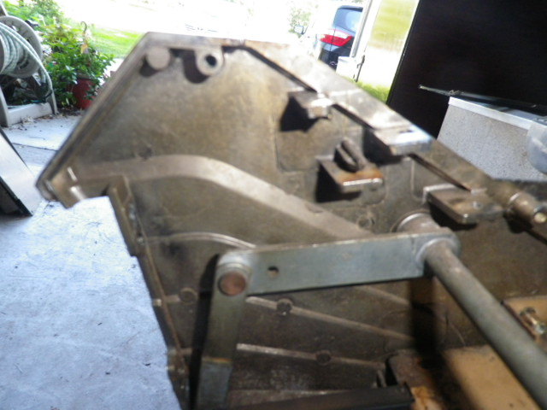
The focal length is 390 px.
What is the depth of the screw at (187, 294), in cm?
46.7
